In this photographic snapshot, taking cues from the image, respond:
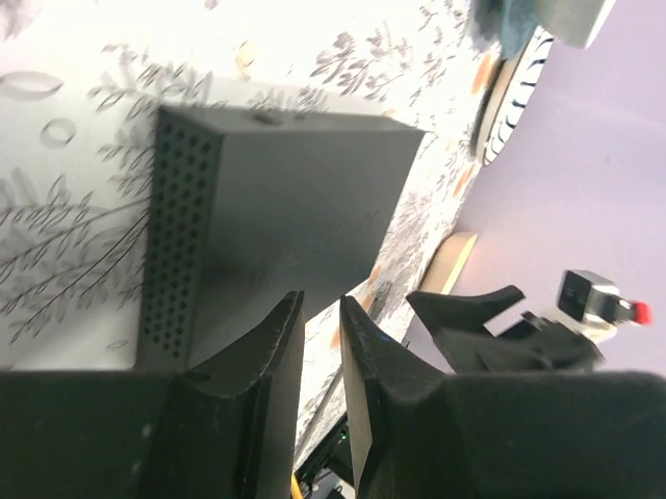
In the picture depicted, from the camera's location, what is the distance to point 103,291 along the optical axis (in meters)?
0.122

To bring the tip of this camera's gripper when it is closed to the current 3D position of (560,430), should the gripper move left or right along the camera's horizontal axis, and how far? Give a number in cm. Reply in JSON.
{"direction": "right", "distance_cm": 1.9}

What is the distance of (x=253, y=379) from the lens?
7.3cm

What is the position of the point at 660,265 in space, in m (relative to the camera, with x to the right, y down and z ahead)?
(0.479, 0.017, 0.575)

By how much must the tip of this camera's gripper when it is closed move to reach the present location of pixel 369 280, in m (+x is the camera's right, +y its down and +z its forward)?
(0.042, 0.006, 0.223)

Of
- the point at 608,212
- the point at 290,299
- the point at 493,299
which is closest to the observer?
the point at 290,299

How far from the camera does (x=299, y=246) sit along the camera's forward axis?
16.2cm

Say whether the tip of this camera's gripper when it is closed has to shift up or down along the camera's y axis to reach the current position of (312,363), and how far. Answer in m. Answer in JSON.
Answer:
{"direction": "down", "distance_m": 0.075}

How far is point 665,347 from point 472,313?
430mm

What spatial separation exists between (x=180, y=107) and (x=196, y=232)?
3.5 cm

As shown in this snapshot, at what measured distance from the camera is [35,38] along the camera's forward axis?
0.079 meters

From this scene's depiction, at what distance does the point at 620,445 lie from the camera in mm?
30

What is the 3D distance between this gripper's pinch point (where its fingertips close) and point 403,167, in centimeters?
10.7

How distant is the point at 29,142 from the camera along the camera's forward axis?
8.7cm

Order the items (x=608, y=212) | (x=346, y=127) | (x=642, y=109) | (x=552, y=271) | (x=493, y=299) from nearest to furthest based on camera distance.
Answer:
(x=346, y=127)
(x=493, y=299)
(x=642, y=109)
(x=608, y=212)
(x=552, y=271)

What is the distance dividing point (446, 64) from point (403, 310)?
15.81 inches

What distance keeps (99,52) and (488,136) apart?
433 mm

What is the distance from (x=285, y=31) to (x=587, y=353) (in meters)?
0.307

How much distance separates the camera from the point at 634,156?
0.558 meters

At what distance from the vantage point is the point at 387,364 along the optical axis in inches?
3.24

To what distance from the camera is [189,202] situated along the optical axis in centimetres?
11.3

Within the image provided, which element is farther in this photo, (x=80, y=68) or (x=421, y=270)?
(x=421, y=270)

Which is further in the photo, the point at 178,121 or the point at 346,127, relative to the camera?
the point at 346,127

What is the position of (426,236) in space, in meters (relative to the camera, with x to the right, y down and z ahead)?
(0.126, -0.021, 0.509)

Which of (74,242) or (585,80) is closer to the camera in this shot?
(74,242)

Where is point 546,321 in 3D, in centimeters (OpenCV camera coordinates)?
(20.2, 6.2, 36.9)

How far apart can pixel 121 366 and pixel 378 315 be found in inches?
14.43
